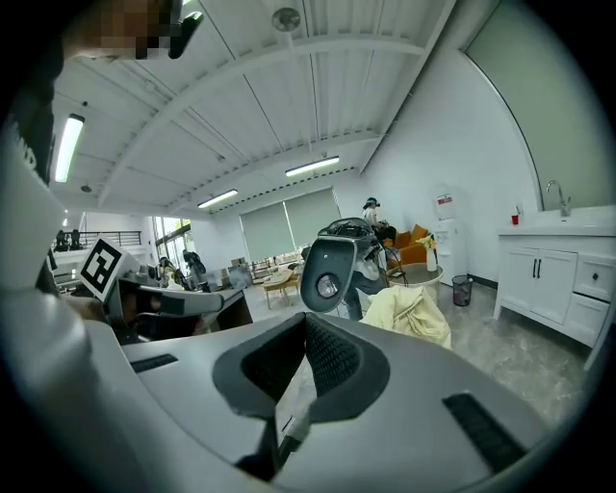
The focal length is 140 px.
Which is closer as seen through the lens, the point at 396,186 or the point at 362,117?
the point at 362,117

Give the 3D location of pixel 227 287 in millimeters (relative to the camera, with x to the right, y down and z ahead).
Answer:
(-2718, 1461, 4450)

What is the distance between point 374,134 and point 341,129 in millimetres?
726

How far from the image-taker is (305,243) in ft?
14.944

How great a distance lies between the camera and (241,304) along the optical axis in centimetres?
126.5

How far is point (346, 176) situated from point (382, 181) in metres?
1.330

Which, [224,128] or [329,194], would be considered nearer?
[224,128]

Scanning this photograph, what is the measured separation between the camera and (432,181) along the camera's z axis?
65.42 inches

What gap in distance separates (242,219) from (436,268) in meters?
5.052

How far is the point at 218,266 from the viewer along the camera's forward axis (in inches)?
189.93

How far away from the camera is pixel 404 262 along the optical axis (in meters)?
1.971

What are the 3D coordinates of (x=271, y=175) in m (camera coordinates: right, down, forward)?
(-0.940, -1.783, 3.522)

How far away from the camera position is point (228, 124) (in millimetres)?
1562

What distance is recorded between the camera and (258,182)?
3.664 metres

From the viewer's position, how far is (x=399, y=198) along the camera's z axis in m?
2.671

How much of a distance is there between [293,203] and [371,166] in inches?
99.55

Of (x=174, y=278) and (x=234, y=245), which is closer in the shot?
(x=174, y=278)

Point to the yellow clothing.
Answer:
[410, 313]
